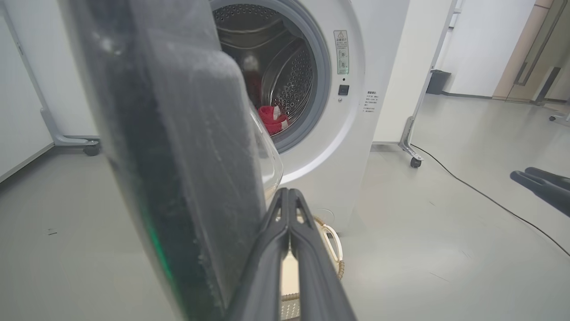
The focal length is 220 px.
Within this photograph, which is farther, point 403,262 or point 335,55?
point 403,262

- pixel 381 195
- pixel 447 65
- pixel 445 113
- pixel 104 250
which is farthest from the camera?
pixel 447 65

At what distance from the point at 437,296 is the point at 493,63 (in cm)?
343.3

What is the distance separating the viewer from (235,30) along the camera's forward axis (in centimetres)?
63.1

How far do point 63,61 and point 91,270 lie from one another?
2.890ft

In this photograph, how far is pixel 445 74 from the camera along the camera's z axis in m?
2.653

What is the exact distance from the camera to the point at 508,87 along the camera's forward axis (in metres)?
2.714

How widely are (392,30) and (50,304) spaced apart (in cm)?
93.9

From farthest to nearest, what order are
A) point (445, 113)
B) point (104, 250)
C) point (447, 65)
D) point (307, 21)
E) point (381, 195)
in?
point (447, 65) > point (445, 113) > point (381, 195) > point (104, 250) > point (307, 21)

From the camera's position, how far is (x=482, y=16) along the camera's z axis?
89.23 inches

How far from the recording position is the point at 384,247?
0.686 m

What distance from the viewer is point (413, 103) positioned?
1.117 metres

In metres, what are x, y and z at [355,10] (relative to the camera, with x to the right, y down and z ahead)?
(0.124, -0.284, 0.365)

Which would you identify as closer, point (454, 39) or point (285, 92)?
point (285, 92)

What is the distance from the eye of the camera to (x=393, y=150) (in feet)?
4.365

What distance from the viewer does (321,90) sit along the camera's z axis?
44.5 cm

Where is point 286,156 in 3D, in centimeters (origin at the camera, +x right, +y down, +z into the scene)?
(0.5, -4.0, 52.2)

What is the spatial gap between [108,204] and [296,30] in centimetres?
83.3

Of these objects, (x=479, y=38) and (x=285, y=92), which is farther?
(x=479, y=38)

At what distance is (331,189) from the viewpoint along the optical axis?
0.576 m

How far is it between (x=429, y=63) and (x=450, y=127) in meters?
1.072

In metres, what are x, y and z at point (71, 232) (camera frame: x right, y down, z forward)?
(-0.657, 0.182, 0.642)

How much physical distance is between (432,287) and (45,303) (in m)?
0.969
